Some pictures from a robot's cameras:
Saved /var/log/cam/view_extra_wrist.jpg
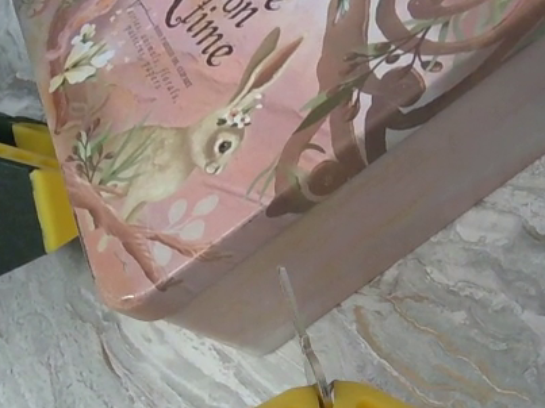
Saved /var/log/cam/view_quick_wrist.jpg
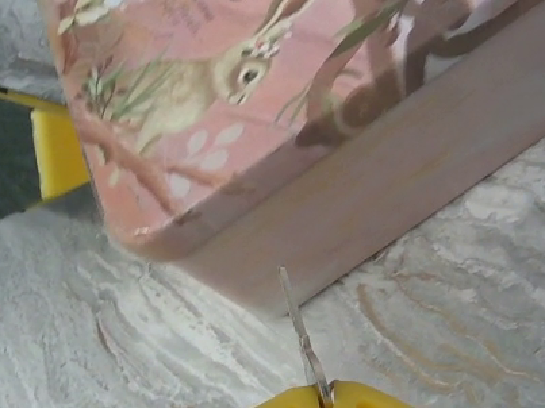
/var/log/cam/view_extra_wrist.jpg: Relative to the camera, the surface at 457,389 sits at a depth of 18.2 centimetres.
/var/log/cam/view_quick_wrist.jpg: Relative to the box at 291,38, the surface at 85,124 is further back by 2.4 centimetres.
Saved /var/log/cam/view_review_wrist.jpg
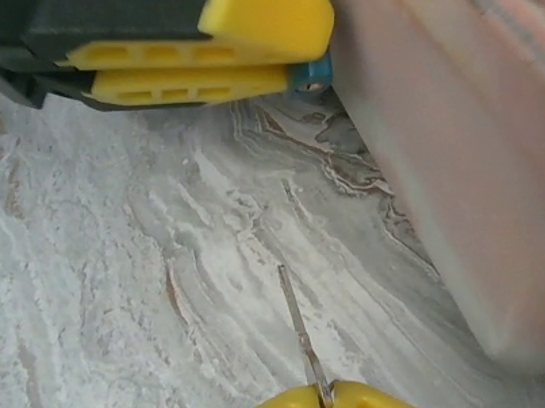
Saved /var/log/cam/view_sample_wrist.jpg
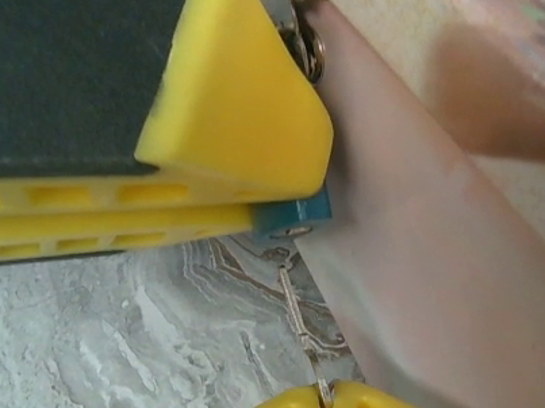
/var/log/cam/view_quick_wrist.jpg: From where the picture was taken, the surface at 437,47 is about 13.7 centimetres away.
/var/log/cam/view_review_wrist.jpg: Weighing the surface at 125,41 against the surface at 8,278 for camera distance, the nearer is the surface at 125,41.
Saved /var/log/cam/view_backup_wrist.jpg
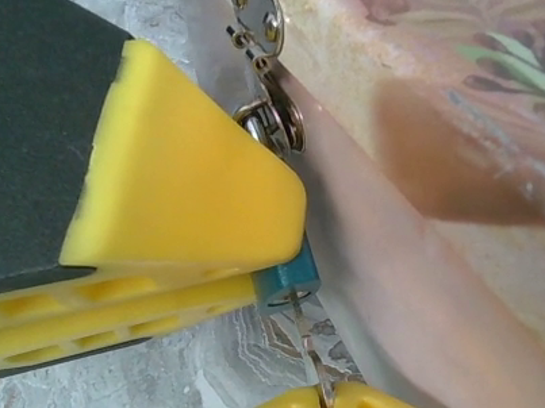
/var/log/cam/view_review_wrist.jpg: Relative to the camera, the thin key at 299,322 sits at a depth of 17.6 centimetres.
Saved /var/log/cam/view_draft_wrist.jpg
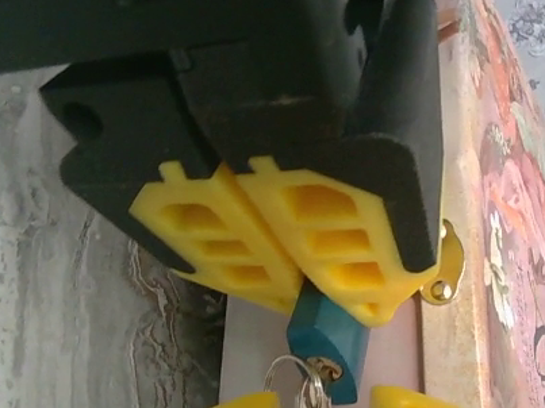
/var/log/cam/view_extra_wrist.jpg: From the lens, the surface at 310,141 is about 15.3 centimetres away.
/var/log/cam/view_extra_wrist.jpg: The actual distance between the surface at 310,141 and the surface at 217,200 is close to 3.3 centimetres.
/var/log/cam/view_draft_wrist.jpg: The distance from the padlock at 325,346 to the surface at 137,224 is 4.3 centimetres.
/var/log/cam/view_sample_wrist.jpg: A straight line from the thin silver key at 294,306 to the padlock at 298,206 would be 9.1 centimetres long.
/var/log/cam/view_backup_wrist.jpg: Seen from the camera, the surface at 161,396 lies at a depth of 19.9 centimetres.
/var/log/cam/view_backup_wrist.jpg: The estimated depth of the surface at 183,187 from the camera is 7.5 centimetres.
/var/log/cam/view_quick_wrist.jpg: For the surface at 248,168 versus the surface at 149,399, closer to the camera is the surface at 248,168.
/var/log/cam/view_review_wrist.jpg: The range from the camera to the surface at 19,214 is 23.3 centimetres.
